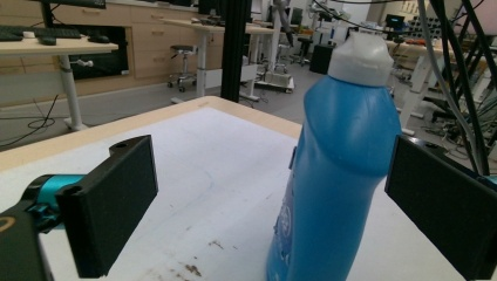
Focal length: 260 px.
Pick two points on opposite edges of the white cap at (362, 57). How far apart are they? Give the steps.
Physical size: about 2.8 cm
Opposite edges: (356, 84), (368, 34)
Size in the image = sqrt((368 - 356)^2 + (84 - 34)^2) = 51 px
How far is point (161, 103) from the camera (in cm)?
238.7
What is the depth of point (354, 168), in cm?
12.3
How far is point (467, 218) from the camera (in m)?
0.065
